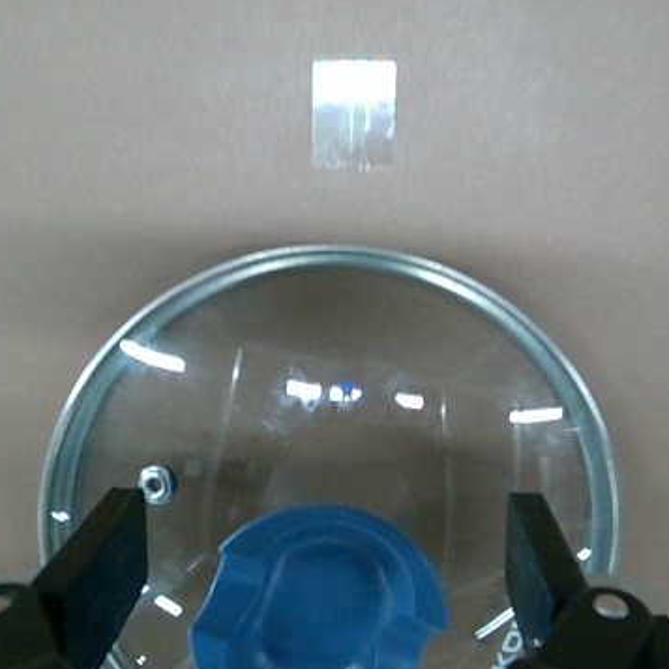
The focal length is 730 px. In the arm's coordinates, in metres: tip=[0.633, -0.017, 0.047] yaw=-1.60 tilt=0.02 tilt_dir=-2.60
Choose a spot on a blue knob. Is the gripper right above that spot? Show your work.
Blue knob: at (319, 600)
Spot straight below the gripper: (328, 508)
Offset right in the image ~ -0.002 m
Offset up in the image ~ -0.023 m
Image right, in the arm's axes = (cos(yaw), sin(yaw)) = (cos(-1.60), sin(-1.60)) = (-0.029, -1.000)
Image up, in the arm's axes = (-sin(yaw), cos(yaw)) = (1.000, -0.029)
Move = offset right * image right + offset up * image up = -0.002 * (-0.029, -1.000) + (-0.023) * (1.000, -0.029) = (-0.023, 0.003) m
New position = tip + move = (0.633, -0.017) + (-0.023, 0.003) = (0.610, -0.014) m
Distance to move = sqrt((-0.023)**2 + 0.003**2) = 0.023 m
Lined up (within 0.02 m)? 0.023 >= 0.02, so no
